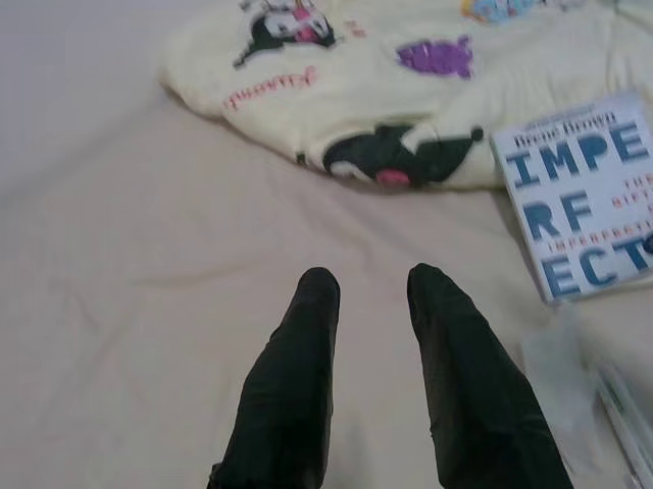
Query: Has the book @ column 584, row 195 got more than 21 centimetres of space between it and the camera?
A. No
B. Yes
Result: B
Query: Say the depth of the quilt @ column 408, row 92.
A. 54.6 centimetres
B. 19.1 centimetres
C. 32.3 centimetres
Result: A
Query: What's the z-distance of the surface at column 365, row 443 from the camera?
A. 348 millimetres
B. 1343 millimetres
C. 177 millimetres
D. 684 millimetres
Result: A
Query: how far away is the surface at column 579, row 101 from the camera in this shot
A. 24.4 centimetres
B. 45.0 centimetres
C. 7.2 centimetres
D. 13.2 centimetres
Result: B
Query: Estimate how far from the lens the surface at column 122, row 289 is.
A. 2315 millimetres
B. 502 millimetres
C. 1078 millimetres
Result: B
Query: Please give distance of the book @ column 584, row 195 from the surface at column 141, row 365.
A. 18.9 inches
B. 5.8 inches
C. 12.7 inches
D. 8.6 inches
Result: A
